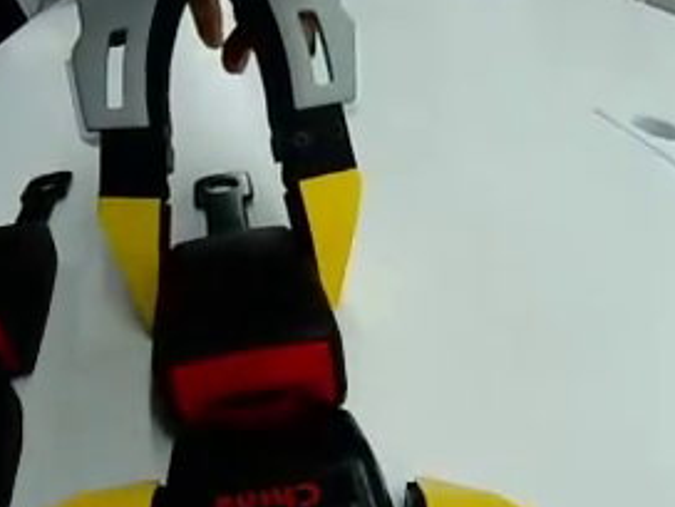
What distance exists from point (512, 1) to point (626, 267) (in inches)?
25.53

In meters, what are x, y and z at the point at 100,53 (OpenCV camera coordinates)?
(-0.075, -0.066, 0.150)

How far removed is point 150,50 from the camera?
0.16 meters

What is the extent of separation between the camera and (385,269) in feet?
0.65

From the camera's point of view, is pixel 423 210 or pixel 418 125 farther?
pixel 418 125

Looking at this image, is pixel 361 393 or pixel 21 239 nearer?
pixel 361 393

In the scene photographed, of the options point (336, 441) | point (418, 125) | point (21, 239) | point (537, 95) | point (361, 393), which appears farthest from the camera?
point (537, 95)

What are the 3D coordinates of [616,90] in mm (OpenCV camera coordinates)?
(239, -135, 385)

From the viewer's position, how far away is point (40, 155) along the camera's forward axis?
0.30 m

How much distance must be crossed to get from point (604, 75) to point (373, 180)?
1.010ft

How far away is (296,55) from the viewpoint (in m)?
0.17

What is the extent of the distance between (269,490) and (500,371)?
0.282 ft

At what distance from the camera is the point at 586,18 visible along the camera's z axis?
2.117 feet

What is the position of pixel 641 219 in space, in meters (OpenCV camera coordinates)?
(0.151, -0.017, 0.228)

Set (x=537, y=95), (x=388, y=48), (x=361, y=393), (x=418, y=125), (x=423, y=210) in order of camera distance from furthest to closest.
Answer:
(x=388, y=48)
(x=537, y=95)
(x=418, y=125)
(x=423, y=210)
(x=361, y=393)

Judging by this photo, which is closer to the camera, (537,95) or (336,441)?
(336,441)

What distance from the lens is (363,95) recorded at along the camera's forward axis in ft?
1.17

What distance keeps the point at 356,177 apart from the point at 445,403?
0.264ft

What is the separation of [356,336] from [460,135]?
6.86 inches

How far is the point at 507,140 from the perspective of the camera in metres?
0.30

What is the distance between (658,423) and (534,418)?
0.144ft

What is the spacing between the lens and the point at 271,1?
161 millimetres

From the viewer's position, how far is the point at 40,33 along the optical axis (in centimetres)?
71.6
